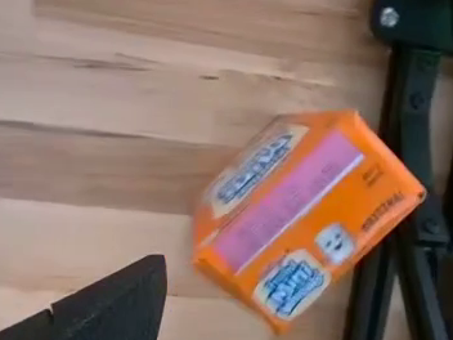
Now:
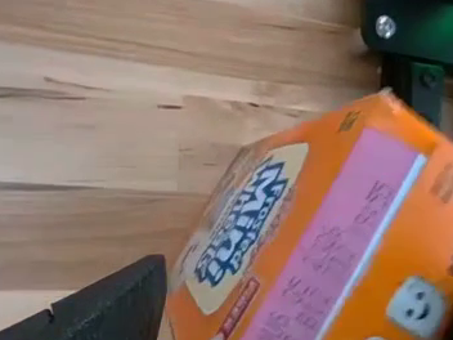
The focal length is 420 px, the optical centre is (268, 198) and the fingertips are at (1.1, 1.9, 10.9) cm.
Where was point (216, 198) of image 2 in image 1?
[246, 149]
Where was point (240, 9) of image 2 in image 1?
out of view
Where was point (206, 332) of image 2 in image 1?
[212, 227]
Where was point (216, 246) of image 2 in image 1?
[237, 179]
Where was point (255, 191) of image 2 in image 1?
[270, 149]
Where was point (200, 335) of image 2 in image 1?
[208, 228]
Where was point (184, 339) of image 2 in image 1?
[199, 228]
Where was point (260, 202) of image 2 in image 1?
[269, 158]
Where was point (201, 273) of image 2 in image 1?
[221, 194]
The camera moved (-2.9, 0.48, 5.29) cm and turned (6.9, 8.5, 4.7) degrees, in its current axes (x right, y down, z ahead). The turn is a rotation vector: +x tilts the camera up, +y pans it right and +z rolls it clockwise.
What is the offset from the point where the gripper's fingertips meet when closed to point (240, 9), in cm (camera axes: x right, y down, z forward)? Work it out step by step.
Same point in image 1: out of view, so can't triangulate
Depth ≈ 19.3 cm
Right of the camera = (x - centre x) · depth / focal length = (240 - 268) · 19.3 / 420 = -1.3 cm
Down from the camera = (y - centre y) · depth / focal length = (9 - 198) · 19.3 / 420 = -8.7 cm
Offset = (right, down, depth) - fingertips = (-1.3, -8.7, 19.3) - (1.1, 1.9, 10.9) = (-2.4, -10.6, 8.4) cm
Is that point where the fingertips would close? no
